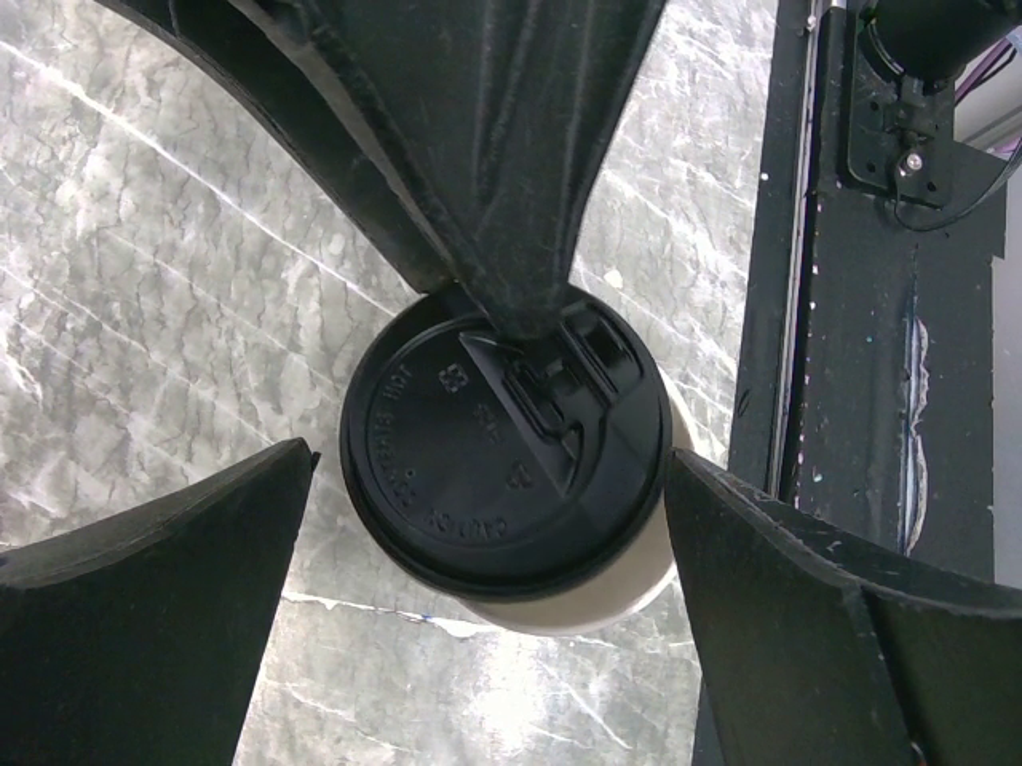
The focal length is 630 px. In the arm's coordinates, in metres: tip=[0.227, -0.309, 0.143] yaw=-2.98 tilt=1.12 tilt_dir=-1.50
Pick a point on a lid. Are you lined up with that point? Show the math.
Lid: pixel (502, 461)
Where the gripper would land if it went straight down: (482, 462)
Offset right in the picture ≈ 0.004 m
Offset up in the picture ≈ -0.001 m
Picture right, in the arm's axes = (cos(yaw), sin(yaw)) = (cos(-2.98), sin(-2.98)) = (-0.987, -0.161)
Picture up, in the arm's axes = (-sin(yaw), cos(yaw)) = (0.161, -0.987)
Move = offset right * picture right + offset up * picture up = 0.004 * (-0.987, -0.161) + (-0.001) * (0.161, -0.987) = (-0.004, 0.000) m
Target = tip + move = (0.227, -0.309) + (-0.004, 0.000) = (0.223, -0.309) m
Distance to move = sqrt((-0.004)^2 + 0.000^2) = 0.004 m
Lined up (within 0.02 m)? 0.004 < 0.02, so yes
